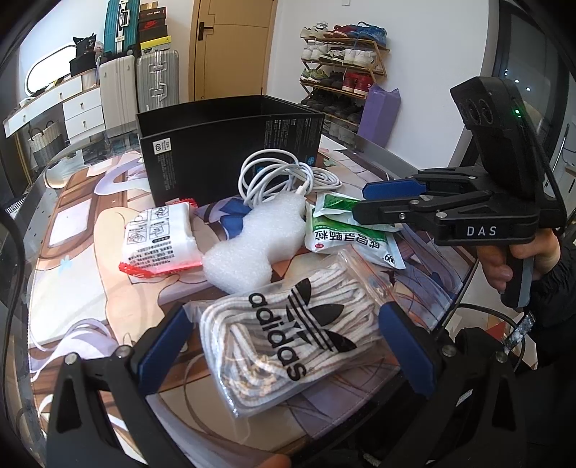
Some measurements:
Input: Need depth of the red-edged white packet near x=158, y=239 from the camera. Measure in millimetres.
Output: 120 millimetres.
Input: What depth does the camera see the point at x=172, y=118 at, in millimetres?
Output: 205 millimetres.
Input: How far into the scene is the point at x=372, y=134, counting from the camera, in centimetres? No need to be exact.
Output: 128 centimetres.
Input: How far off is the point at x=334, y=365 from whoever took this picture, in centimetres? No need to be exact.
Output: 8 centimetres.
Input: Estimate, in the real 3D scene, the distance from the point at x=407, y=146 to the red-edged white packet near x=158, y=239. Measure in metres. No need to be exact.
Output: 1.68 metres.
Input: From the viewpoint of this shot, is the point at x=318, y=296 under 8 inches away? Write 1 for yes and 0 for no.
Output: 1
